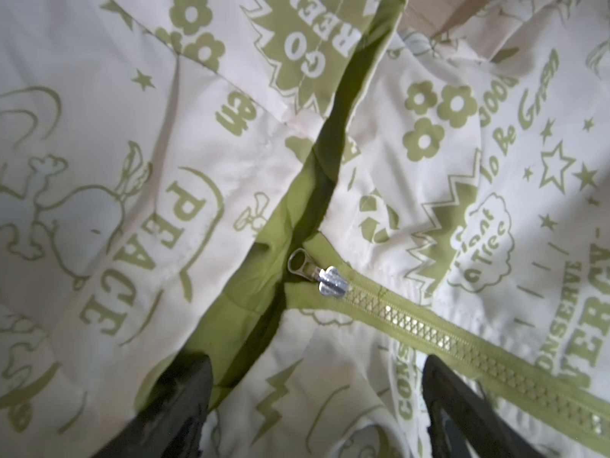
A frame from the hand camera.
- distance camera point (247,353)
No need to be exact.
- 10 cm
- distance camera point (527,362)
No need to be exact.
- 10 cm
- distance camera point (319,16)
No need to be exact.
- 10 cm
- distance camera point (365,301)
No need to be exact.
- 10 cm
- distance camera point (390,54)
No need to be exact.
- 11 cm
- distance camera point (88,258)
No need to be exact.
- 8 cm
